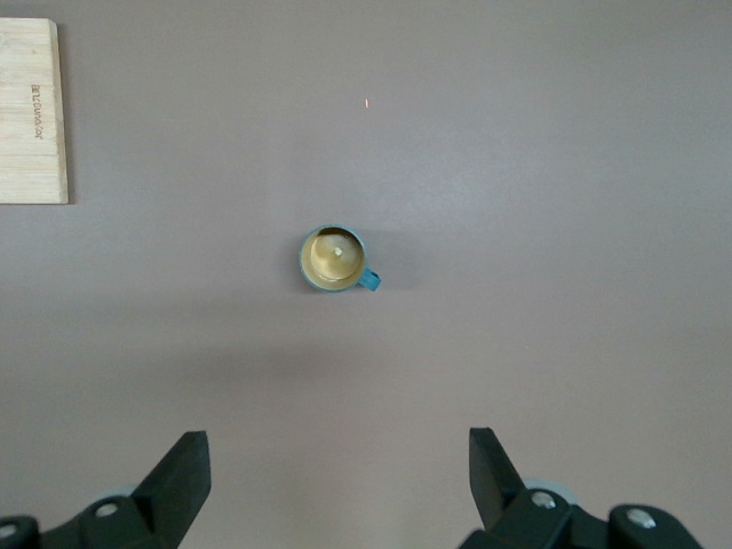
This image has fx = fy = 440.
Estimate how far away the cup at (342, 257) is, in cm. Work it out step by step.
True span ≈ 9.1 cm
Endpoints: (300, 259), (367, 257)
Span in pixels = √((367 - 300)² + (259 - 257)²) = 67 px
Distance from the camera = focal length · true span / span in pixels = 440 · 9.1 / 67 = 59.8 cm
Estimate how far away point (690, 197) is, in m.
0.622
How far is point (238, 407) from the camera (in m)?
0.641
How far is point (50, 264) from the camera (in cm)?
61.6
